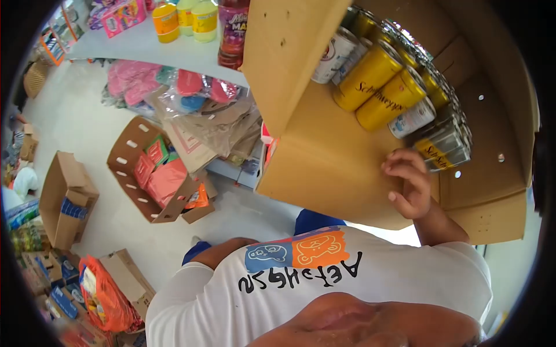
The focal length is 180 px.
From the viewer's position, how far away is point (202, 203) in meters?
0.770

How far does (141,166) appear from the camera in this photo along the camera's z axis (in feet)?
2.265

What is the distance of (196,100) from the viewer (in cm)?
44.6

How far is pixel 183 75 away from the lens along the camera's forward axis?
1.381ft

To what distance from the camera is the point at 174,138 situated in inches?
20.62

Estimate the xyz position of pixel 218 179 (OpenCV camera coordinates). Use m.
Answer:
(-0.315, 0.040, 0.961)

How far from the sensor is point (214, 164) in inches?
35.31

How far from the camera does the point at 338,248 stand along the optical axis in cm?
22.6

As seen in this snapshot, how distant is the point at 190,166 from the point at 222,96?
0.240m

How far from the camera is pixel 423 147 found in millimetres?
251

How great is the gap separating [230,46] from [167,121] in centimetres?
42.6

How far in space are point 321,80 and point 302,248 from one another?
0.893 ft

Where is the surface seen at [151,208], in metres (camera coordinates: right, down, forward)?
(-0.536, 0.154, 0.620)

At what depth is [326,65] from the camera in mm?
234

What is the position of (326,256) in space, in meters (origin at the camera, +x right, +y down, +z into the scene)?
(0.071, 0.117, 0.220)

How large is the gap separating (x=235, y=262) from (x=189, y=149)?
0.417m

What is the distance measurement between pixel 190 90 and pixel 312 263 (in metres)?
0.498
